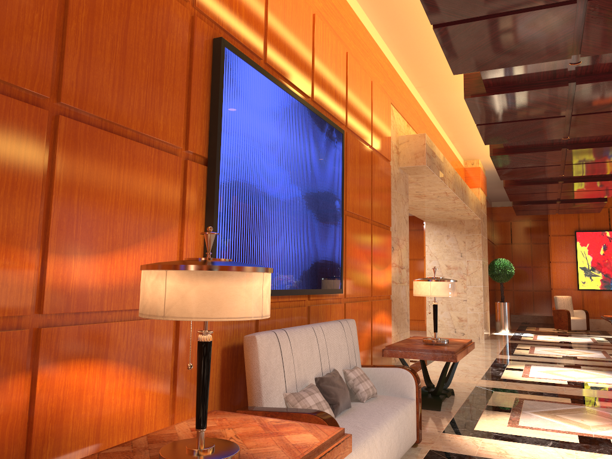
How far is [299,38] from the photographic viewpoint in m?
4.10

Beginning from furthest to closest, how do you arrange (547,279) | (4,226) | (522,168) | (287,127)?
(547,279), (522,168), (287,127), (4,226)

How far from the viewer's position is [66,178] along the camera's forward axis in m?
2.04

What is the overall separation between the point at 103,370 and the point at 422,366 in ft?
14.8

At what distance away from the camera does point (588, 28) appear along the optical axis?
4.25 meters

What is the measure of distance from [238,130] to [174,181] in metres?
0.63

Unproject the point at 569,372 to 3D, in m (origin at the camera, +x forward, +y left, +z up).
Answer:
(7.63, -3.79, -2.37)

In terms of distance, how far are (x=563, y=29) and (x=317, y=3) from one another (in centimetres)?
202

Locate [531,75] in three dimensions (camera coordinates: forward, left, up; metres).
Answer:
(5.47, -2.33, 1.37)

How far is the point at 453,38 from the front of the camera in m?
4.47

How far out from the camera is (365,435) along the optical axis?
9.83 ft

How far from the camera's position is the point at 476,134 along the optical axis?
34.5 ft

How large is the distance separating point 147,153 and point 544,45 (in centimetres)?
367

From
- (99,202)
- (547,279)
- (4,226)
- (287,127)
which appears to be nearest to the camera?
(4,226)

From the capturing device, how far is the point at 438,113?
9.26m

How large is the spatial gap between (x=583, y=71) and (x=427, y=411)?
3.73m

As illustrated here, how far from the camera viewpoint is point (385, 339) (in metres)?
5.89

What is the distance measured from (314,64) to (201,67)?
1646 millimetres

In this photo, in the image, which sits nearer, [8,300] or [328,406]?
[8,300]

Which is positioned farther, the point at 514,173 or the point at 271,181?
the point at 514,173

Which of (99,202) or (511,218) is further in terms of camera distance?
(511,218)

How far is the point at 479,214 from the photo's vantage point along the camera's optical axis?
12.0 meters

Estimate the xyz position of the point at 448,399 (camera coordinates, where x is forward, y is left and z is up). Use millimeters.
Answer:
(5695, -1533, -2056)
